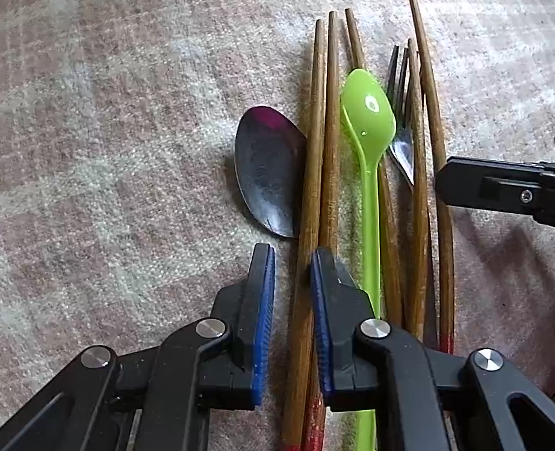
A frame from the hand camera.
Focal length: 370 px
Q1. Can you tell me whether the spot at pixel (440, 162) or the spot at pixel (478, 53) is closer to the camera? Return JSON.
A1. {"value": "spot at pixel (440, 162)"}

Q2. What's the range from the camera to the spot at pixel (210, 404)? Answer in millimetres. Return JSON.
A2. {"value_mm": 74}

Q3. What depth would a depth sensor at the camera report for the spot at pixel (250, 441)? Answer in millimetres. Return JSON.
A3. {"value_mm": 126}

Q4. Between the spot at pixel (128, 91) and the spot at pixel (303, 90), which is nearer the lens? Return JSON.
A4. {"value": "spot at pixel (128, 91)"}

